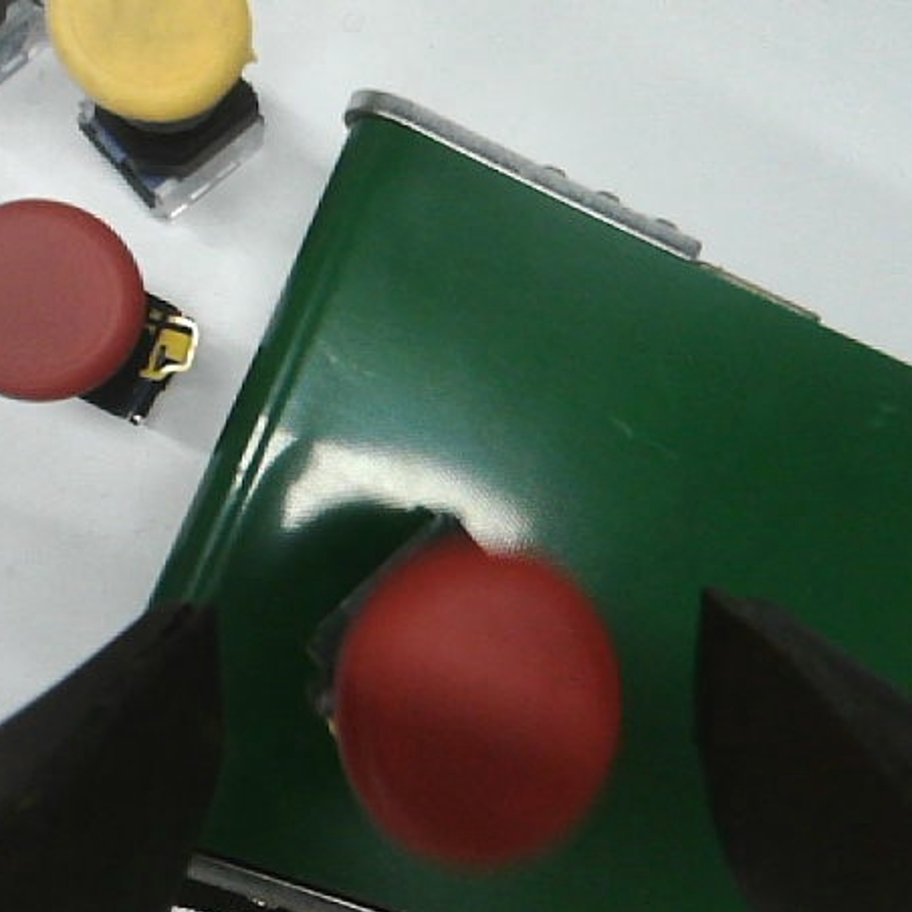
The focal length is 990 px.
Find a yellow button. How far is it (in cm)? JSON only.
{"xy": [148, 59], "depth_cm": 19.2}
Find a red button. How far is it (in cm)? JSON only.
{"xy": [37, 287], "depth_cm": 18.5}
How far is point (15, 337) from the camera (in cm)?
18.5
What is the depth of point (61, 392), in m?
0.187
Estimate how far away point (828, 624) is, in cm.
22.1
